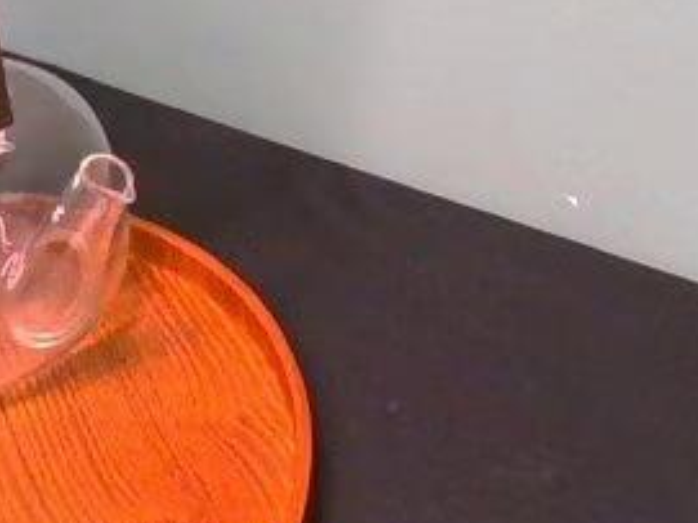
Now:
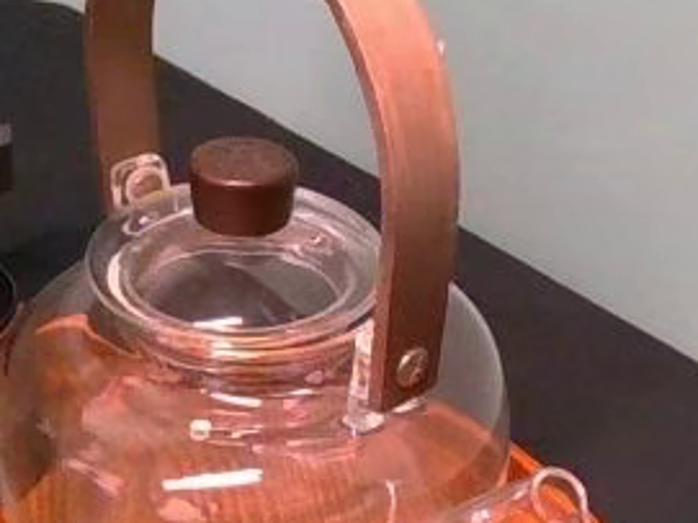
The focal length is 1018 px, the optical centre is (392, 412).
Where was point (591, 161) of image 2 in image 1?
[213, 2]
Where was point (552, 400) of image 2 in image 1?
[201, 203]
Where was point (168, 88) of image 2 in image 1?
out of view
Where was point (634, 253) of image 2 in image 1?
[266, 79]
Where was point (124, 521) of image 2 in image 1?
out of view
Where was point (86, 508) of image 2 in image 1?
out of view
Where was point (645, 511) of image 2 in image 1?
[279, 267]
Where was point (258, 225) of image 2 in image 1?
out of view
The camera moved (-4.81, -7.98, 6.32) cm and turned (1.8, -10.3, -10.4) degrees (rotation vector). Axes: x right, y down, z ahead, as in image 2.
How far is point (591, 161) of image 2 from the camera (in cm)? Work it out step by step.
Match in image 1: (213, 2)
Lens distortion: small
With the camera's turn undone = (213, 2) rotated by (-1.8, 10.3, 10.4) degrees = (470, 33)
Shift in y = 33 - 161 = -128 px
Pixels from centre = 33 - 412 = -379 px
Depth = (focal length * move down - pixels from centre * move ahead) / shift = (1018 * (-7.98) - (-379) * 6.32) / (-128) = (-8123.64 - (-2395.28)) / (-128) = -5728.36 / (-128) = 44.8 cm
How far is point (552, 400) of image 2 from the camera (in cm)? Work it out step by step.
Match in image 1: (201, 203)
Lens distortion: small
With the camera's turn undone = (201, 203) rotated by (-1.8, 10.3, 10.4) degrees = (423, 225)
Shift in y = 225 - 400 = -175 px
Pixels from centre = 225 - 412 = -187 px
Depth = (focal length * move down - pixels from centre * move ahead) / shift = (1018 * (-7.98) - (-187) * 6.32) / (-175) = (-8123.64 - (-1181.84)) / (-175) = -6941.8 / (-175) = 39.7 cm
